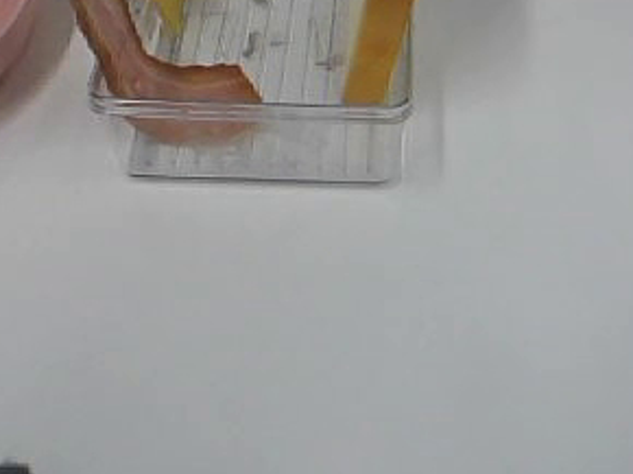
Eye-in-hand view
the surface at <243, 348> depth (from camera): 41.6 centimetres
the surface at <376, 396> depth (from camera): 40.0 centimetres
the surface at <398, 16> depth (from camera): 45.0 centimetres
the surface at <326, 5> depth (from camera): 55.1 centimetres
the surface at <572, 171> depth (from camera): 47.0 centimetres
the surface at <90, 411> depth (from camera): 40.0 centimetres
